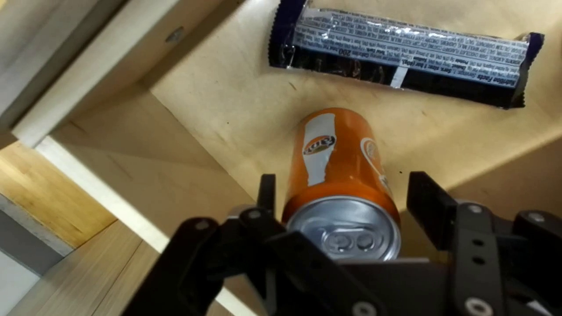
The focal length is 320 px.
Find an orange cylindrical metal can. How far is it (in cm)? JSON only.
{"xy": [336, 167], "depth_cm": 14.8}
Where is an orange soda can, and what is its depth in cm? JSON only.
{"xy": [340, 210], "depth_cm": 13.6}
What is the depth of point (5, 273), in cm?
123.8
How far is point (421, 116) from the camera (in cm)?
21.8
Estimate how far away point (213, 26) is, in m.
0.204
